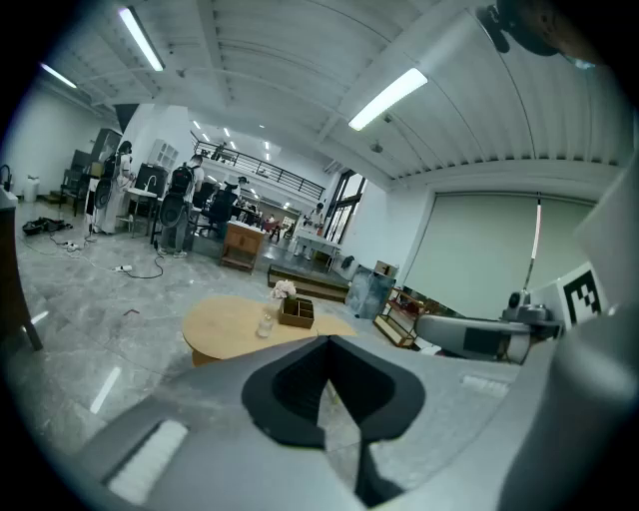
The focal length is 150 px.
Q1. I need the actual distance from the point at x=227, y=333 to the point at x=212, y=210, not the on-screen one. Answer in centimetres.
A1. The straight-line distance between the point at x=227, y=333 and the point at x=212, y=210 is 325 cm.

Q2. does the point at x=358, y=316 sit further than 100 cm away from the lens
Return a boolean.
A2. True

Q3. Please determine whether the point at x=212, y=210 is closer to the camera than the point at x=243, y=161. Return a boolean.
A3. True

